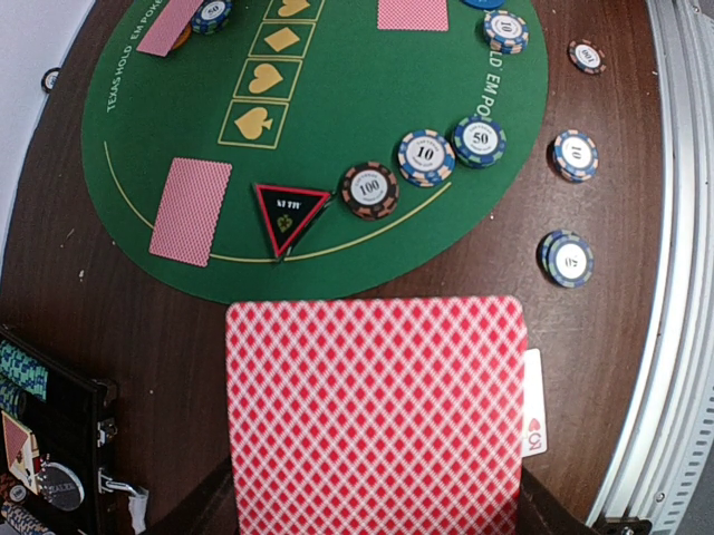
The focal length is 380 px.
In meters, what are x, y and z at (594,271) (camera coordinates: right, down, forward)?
(0.182, -0.006, 0.263)

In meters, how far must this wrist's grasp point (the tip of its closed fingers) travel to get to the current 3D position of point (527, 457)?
0.231

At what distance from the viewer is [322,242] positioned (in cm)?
28.0

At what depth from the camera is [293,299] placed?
280 mm

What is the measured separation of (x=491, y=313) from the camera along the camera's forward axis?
0.073 m

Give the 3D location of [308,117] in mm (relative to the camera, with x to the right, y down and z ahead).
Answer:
(-48, -132, 285)

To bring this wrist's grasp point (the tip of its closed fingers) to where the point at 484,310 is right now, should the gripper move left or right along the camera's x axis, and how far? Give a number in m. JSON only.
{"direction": "right", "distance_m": 0.023}

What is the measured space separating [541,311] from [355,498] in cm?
23.9

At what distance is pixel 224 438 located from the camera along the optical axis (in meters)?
0.283

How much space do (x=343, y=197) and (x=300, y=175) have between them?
0.129 ft

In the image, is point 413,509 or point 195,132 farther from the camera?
point 195,132

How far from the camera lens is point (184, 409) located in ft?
0.944

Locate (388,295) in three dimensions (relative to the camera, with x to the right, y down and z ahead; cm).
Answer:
(1.6, 1.2, 27.6)

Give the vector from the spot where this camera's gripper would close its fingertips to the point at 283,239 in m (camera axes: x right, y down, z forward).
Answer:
(-0.062, -0.082, 0.179)

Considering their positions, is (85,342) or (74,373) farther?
(85,342)

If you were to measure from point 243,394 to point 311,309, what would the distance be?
24 mm

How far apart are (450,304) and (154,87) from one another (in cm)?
37.9

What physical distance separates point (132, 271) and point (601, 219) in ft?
1.345

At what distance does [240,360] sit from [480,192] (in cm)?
24.1

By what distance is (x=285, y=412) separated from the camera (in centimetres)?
7.4

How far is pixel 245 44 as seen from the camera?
11.60 inches

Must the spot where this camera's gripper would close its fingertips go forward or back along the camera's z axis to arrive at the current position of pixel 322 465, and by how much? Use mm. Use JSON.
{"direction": "back", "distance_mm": 21}

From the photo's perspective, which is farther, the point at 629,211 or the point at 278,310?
the point at 629,211

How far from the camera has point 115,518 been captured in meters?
0.288

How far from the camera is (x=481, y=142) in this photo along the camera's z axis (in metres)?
0.259
